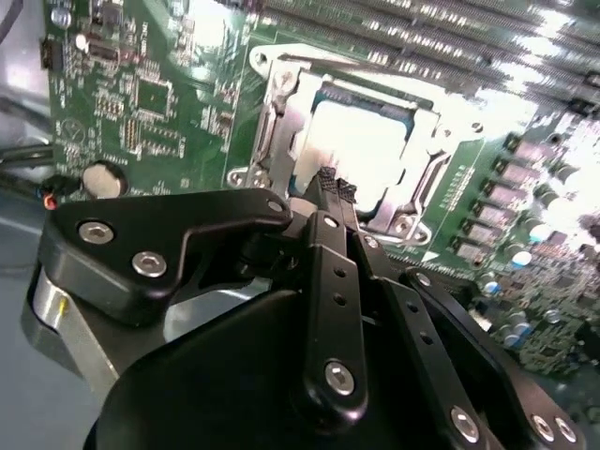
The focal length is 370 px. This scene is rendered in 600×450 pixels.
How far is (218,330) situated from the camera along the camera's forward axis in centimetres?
7.0

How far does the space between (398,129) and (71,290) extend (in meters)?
0.128

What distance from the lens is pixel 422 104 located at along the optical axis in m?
0.150

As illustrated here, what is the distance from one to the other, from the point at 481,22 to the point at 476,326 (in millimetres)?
108

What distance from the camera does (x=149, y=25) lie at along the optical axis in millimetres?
154

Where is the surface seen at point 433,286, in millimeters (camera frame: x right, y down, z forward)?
(43, 20, 118)

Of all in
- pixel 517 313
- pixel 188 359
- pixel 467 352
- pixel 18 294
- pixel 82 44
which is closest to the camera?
pixel 188 359

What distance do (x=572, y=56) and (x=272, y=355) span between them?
0.151 m

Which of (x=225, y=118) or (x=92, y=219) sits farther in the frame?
(x=225, y=118)

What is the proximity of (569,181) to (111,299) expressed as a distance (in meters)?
0.171

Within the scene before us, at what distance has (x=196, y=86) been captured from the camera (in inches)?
6.42

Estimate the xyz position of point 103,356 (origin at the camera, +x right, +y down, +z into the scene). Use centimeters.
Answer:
(-3.3, 2.3, 6.3)

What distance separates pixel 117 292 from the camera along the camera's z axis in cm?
6.6

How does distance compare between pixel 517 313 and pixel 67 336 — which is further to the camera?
pixel 517 313

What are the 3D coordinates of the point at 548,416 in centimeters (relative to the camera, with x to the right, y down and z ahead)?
(5.5, 4.2, 8.1)

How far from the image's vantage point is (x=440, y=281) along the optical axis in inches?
7.49

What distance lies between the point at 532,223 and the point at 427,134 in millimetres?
64

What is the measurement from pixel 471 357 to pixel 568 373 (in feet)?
0.535

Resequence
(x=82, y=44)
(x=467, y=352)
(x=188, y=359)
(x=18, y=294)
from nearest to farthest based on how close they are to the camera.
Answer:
(x=188, y=359) < (x=467, y=352) < (x=82, y=44) < (x=18, y=294)

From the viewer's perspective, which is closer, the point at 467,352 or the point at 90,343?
the point at 90,343

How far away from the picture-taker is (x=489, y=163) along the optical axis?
16.0cm

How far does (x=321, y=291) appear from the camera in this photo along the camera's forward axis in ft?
0.266

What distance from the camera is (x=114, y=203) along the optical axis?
3.19 inches
